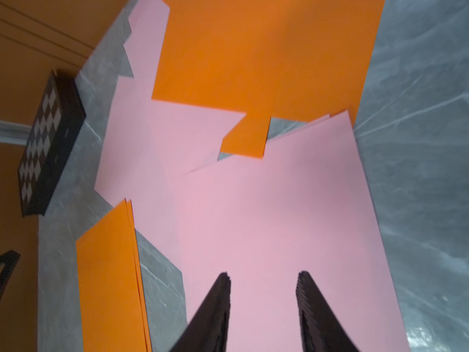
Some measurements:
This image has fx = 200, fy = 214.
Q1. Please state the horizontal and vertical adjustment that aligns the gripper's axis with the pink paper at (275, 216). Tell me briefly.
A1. Shift 0.009m right and 0.037m down.

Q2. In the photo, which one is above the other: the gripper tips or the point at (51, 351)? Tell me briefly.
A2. The gripper tips appear above the point at (51, 351) in the photo.

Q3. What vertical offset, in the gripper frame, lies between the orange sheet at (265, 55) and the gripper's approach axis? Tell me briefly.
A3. 0.092m up in the tool frame.

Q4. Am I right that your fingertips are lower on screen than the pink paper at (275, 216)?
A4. Yes.

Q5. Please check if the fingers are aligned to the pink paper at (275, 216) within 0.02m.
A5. no

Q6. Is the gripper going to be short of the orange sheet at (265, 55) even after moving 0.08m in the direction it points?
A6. yes

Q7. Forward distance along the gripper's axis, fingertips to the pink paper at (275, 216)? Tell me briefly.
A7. 0.091m more.

